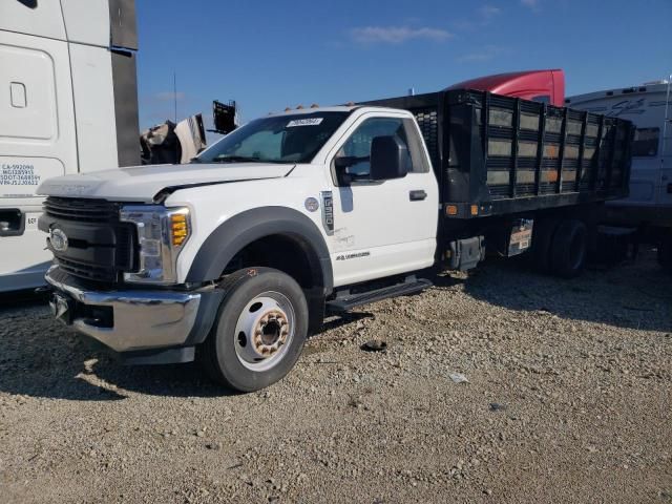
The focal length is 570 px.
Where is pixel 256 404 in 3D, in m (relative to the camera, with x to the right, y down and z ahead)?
(-0.54, 1.03, 3.82)

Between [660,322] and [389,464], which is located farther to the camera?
[660,322]

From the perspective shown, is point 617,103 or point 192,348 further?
point 617,103

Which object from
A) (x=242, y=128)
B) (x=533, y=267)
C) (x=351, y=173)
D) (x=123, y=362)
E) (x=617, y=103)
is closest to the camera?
(x=123, y=362)

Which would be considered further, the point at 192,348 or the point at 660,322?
the point at 660,322

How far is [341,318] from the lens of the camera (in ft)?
19.0

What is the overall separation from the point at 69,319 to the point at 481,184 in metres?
4.04

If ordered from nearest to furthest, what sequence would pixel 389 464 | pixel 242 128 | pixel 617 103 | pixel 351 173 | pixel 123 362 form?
pixel 389 464 < pixel 123 362 < pixel 351 173 < pixel 242 128 < pixel 617 103

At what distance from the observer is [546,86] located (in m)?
9.09

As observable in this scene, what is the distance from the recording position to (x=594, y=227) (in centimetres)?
870

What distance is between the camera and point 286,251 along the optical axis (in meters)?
4.50

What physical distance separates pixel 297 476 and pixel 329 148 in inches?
103

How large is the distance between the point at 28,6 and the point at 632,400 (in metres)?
6.50

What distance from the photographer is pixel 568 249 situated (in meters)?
7.86

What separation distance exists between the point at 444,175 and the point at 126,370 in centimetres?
350

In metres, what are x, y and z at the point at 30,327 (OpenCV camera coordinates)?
(-2.85, 0.70, 5.27)

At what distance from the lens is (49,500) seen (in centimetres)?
277

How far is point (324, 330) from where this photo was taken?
214 inches

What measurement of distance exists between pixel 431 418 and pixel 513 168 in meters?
3.66

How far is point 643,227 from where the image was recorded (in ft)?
29.5

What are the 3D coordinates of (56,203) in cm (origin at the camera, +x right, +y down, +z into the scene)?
(-205, -36, 414)

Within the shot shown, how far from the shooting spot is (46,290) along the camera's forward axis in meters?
5.30

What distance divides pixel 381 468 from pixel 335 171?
242 cm
